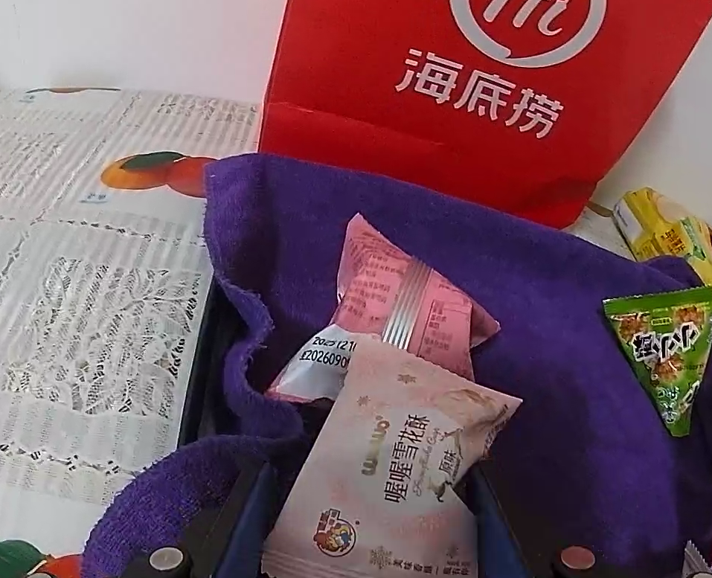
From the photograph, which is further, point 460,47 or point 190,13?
point 190,13

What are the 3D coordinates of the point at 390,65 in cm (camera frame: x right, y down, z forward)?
(1.7, -11.9, 22.0)

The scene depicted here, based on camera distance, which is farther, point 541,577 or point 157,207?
point 157,207

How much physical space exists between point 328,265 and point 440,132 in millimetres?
105

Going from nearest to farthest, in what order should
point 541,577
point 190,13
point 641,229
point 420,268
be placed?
point 541,577
point 420,268
point 190,13
point 641,229

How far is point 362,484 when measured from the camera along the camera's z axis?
10.3 cm

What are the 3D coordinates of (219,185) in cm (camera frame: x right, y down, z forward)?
(-6.1, -4.8, 19.8)

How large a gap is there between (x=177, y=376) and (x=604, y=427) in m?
0.204

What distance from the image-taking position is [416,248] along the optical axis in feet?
0.780

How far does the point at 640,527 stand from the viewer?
0.165 m

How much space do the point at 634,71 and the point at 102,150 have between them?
32.7 centimetres

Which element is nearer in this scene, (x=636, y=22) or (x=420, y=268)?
(x=420, y=268)

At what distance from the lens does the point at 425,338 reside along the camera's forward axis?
147 mm

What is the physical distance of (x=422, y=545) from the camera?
9.5 cm

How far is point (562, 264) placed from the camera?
0.258 m

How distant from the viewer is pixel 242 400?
12.9 centimetres

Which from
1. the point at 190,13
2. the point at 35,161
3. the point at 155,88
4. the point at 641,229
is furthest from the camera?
the point at 641,229

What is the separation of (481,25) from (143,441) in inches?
9.46

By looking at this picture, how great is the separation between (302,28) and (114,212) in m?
0.135

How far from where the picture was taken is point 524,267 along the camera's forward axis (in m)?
0.254

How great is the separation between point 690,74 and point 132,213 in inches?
18.24

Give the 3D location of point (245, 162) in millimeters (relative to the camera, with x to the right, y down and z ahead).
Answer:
(-53, -62, 211)

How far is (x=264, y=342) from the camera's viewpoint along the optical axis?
14.3 centimetres
